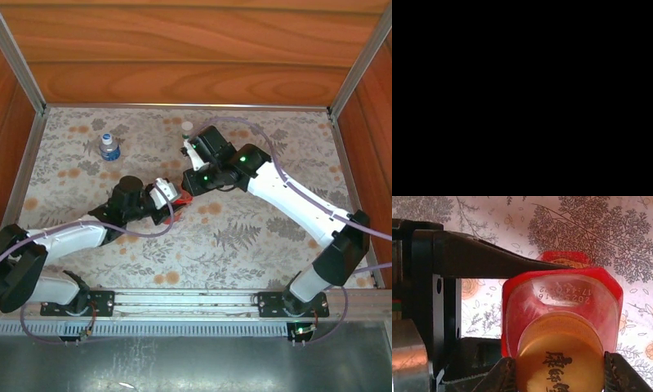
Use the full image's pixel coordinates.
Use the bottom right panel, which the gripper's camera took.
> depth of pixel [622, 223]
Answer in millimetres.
The camera is 285 millimetres from pixel [622, 223].
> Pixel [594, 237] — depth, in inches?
Estimated at 11.7 inches.
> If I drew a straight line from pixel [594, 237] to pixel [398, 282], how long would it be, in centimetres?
Around 21.8 centimetres.
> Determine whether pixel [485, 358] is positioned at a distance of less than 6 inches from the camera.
no
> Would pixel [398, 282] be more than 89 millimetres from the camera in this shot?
yes
